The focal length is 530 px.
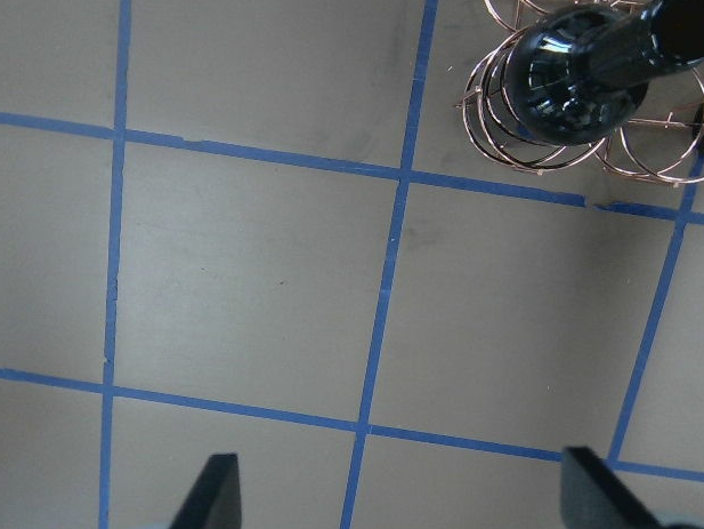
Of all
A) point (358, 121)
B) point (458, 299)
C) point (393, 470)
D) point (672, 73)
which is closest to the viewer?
point (672, 73)

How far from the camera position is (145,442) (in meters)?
0.515

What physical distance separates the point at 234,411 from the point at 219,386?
29 millimetres

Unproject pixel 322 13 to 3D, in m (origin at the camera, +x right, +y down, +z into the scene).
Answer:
(-0.023, -0.199, 0.417)

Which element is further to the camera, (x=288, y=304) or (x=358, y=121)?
(x=288, y=304)

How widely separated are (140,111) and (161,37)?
0.062 metres

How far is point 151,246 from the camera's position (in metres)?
0.469

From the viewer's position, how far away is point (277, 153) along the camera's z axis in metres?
0.445

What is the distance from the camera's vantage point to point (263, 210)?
0.456 m

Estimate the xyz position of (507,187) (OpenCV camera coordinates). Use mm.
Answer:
(130, -64, 440)

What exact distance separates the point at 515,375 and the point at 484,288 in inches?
3.46

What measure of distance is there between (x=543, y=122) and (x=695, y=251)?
265 millimetres

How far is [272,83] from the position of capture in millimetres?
432

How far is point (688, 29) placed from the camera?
0.581ft

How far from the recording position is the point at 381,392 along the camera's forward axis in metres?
0.489

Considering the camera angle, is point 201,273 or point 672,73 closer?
point 672,73

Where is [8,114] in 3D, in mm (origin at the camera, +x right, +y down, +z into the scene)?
(-292, -127, 450)

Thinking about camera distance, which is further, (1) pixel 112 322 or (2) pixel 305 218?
(1) pixel 112 322

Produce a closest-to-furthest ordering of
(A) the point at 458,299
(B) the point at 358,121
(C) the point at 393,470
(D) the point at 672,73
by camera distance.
(D) the point at 672,73 < (B) the point at 358,121 < (A) the point at 458,299 < (C) the point at 393,470

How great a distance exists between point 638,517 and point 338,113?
377 mm

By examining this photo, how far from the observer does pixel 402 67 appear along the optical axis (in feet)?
1.389

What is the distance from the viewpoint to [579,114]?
0.855 ft

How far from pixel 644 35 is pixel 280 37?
30.7 cm
